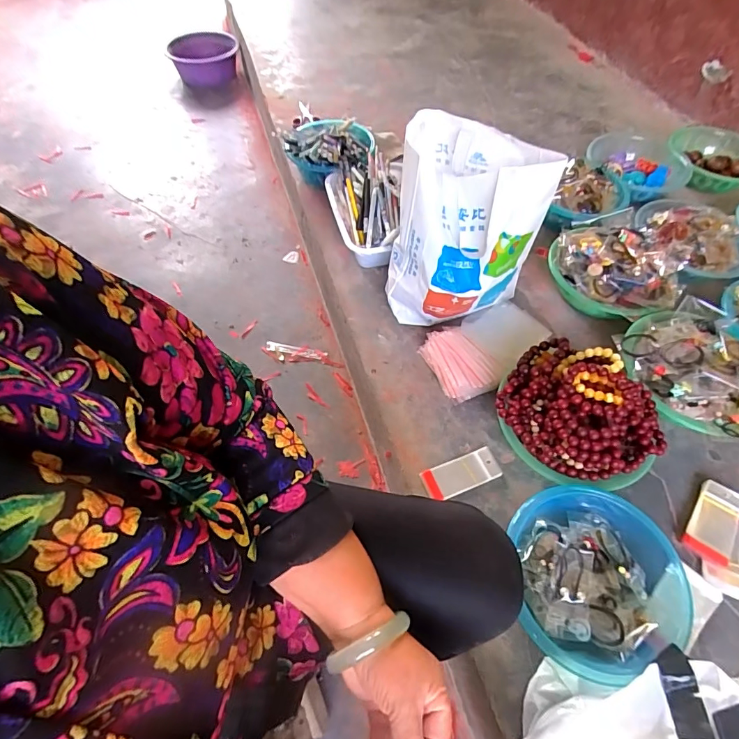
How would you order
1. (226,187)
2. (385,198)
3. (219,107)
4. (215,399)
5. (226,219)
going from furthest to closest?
(219,107) > (226,187) > (226,219) > (385,198) > (215,399)

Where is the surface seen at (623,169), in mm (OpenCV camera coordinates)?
(644, -506, 1077)

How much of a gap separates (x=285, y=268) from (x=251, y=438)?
3.146 ft

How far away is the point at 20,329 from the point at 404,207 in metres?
0.62

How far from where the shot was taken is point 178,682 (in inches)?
8.94

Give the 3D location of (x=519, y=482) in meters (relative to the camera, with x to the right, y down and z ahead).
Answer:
(0.239, 0.179, 0.677)

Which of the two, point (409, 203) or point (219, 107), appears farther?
point (219, 107)

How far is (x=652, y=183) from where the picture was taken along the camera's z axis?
104.3cm

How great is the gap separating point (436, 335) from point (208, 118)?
163.4 cm

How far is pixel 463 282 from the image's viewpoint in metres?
0.73

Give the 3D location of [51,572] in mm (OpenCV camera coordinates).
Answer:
(-138, 88, 184)

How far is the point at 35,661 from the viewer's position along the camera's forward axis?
168 mm

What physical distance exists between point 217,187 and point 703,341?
4.681 ft

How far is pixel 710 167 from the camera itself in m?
1.10

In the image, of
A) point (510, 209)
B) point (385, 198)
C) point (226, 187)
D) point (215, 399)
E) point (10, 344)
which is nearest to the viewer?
point (10, 344)

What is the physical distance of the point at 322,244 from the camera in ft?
3.28

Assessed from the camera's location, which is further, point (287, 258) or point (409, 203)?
point (287, 258)

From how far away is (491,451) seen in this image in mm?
705

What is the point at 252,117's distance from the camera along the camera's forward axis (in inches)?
66.69

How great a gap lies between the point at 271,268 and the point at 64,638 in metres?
1.14

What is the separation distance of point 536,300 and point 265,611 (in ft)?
2.50

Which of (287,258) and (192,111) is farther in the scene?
(192,111)

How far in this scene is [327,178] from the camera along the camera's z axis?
1058mm
